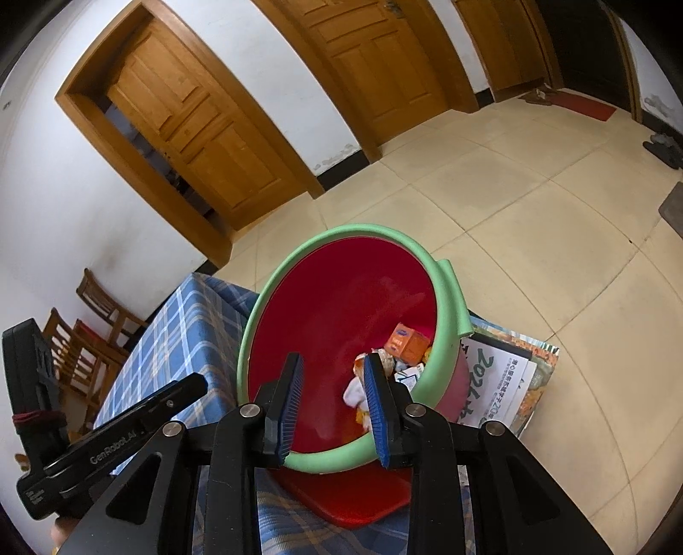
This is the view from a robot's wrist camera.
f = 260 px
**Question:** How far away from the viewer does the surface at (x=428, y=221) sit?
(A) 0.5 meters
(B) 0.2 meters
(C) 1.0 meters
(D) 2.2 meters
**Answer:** C

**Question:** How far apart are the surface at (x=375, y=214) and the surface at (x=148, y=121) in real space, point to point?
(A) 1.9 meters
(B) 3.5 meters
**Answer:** A

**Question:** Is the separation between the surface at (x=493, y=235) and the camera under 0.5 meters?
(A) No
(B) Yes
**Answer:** A

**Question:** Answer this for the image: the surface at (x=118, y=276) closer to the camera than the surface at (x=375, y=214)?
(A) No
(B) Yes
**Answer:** A

